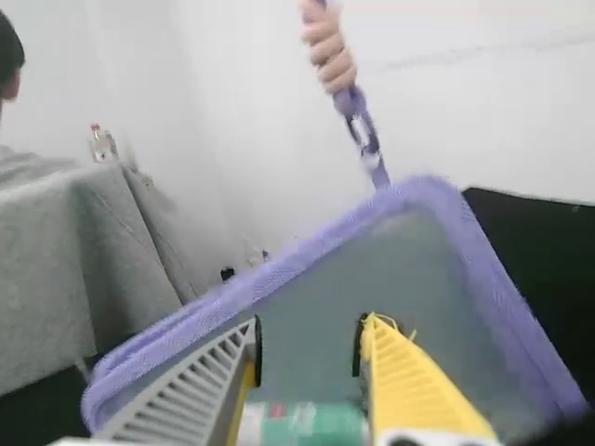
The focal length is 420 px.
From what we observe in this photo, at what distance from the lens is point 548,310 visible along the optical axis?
36.9cm

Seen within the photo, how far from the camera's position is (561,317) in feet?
1.18
